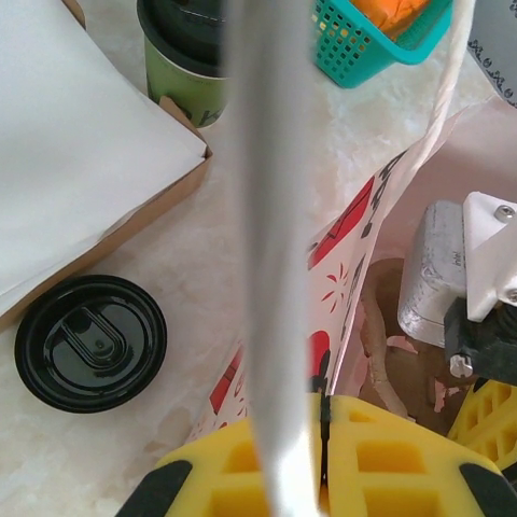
If the takeout coffee were shoved sideways into the round black lid, which side of the takeout coffee would take the hit, left or right, as the camera sees it? left
If you cropped inward from the left edge of this photo, which would be cut off first, the takeout coffee or the round black lid? the round black lid
If y grows downward from the top of the photo, does the takeout coffee have a smaller y than the round black lid? yes
